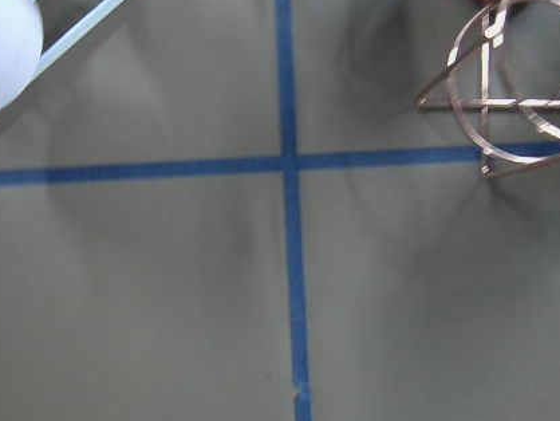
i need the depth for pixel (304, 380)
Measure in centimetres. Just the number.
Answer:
40.7
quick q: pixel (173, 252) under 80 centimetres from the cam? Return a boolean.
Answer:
True
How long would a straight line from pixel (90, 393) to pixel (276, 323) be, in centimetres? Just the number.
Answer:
13.0
